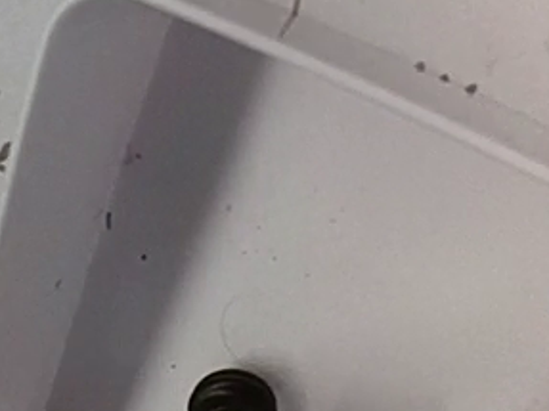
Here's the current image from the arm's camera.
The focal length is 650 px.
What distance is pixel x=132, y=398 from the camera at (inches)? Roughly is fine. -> ~5 inches
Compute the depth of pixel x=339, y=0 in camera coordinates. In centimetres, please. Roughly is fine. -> ~10 centimetres
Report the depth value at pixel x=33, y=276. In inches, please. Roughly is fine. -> ~4 inches
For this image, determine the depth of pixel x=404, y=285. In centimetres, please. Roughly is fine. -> ~11 centimetres
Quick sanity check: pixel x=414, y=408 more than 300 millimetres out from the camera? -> no
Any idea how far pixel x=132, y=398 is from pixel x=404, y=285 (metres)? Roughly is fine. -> ~0.06 metres
